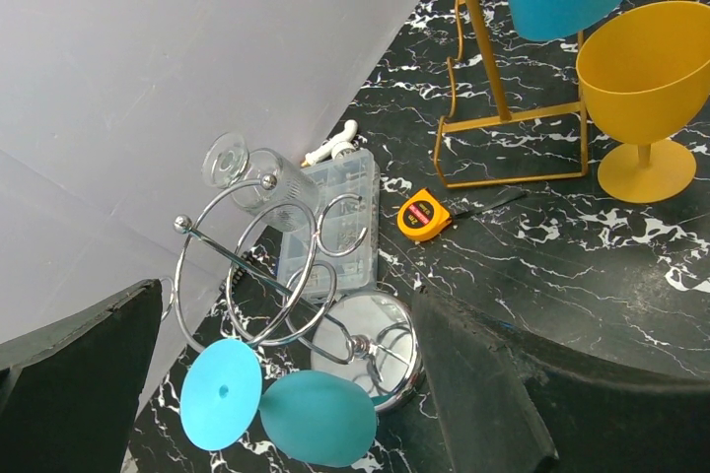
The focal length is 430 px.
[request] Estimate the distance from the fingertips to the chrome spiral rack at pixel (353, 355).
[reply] The fingertips are 14.4 in from the chrome spiral rack at pixel (353, 355).
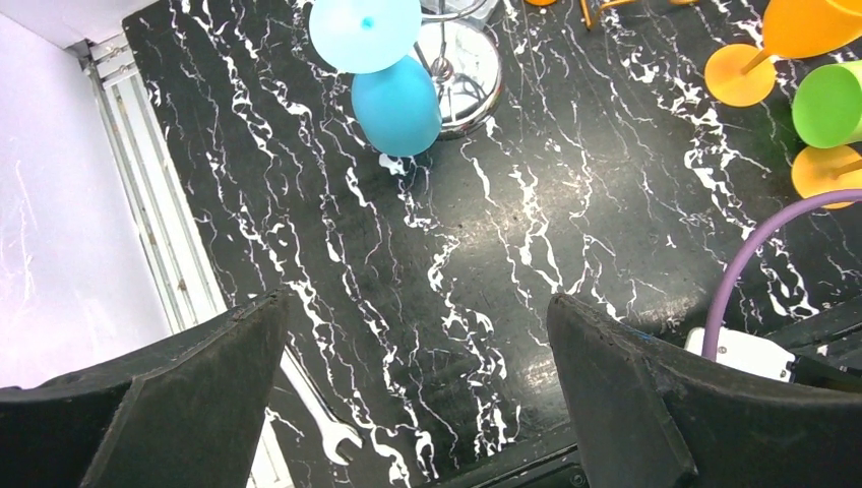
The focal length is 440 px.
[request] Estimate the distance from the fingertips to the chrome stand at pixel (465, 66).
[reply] The fingertips are 17.2 in from the chrome stand at pixel (465, 66).
